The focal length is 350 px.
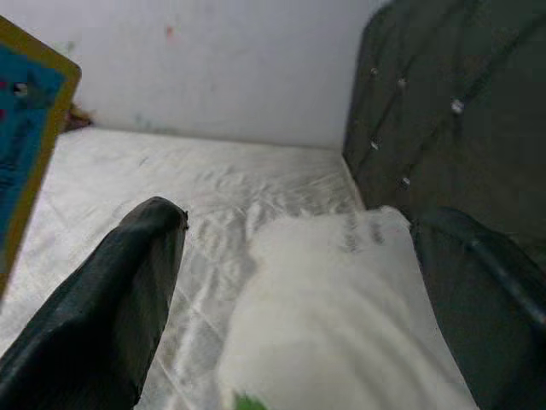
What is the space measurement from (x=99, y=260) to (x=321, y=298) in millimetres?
360

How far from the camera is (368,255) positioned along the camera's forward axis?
1.548ft

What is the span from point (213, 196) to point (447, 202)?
2.015 ft

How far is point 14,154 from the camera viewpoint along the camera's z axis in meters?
0.212

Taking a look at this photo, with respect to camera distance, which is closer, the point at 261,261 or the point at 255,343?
the point at 255,343

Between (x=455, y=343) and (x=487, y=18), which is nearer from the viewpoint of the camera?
(x=455, y=343)

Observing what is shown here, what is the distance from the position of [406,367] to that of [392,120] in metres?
0.627

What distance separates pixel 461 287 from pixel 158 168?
1119 millimetres

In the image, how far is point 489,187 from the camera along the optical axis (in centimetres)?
43.6

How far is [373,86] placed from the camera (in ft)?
3.298

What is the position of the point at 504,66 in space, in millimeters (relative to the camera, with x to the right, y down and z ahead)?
(289, -168, 433)

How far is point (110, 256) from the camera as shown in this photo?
0.066 metres

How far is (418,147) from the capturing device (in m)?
0.655

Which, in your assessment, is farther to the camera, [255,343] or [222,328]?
[222,328]

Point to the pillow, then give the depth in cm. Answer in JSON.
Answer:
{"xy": [341, 283], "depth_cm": 41.8}

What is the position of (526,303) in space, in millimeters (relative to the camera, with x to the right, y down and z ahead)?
(45, 18, 61)

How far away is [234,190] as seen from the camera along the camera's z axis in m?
1.015

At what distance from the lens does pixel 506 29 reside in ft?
1.449
